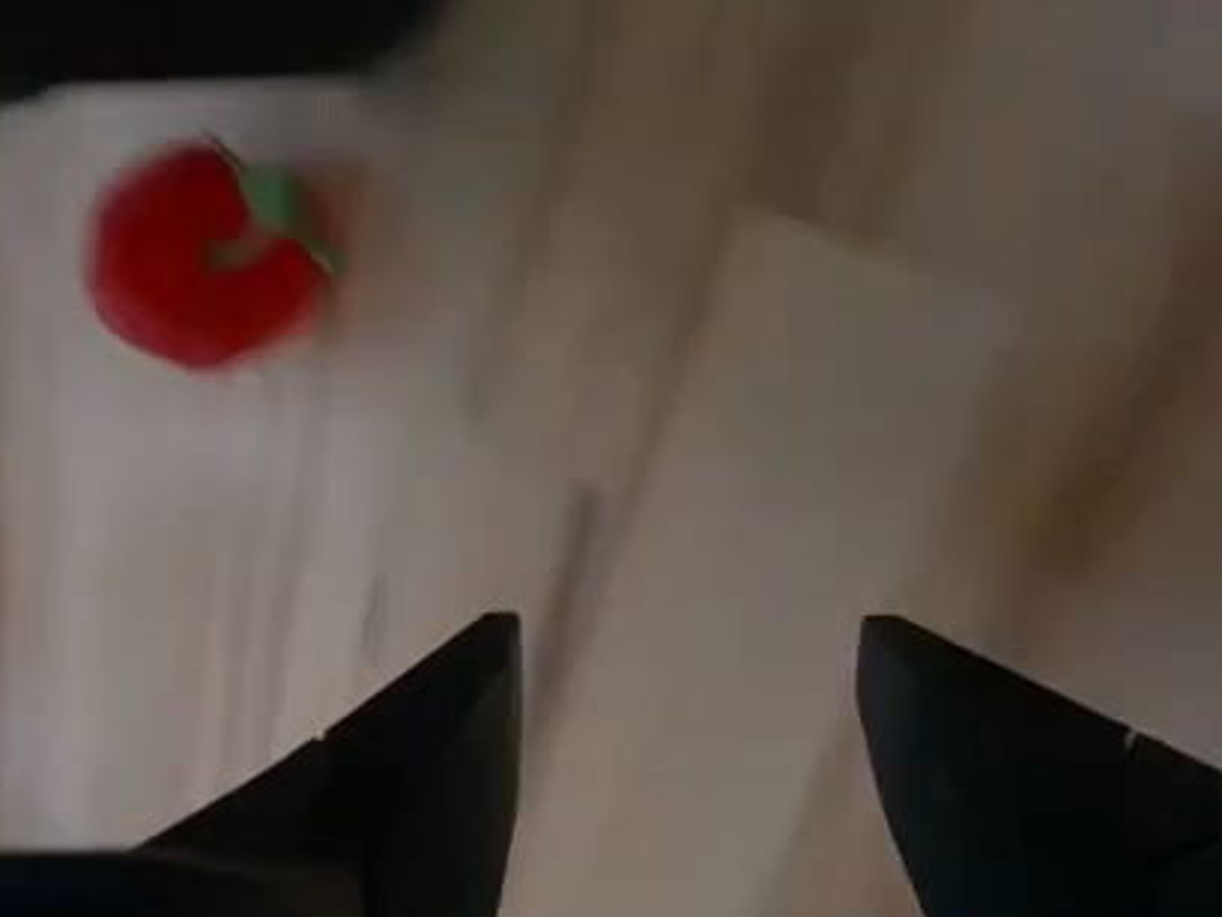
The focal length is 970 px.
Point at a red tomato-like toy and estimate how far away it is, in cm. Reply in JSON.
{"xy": [210, 264], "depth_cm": 16.5}
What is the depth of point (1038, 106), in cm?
11.6
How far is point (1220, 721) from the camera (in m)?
0.121
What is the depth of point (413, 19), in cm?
15.3
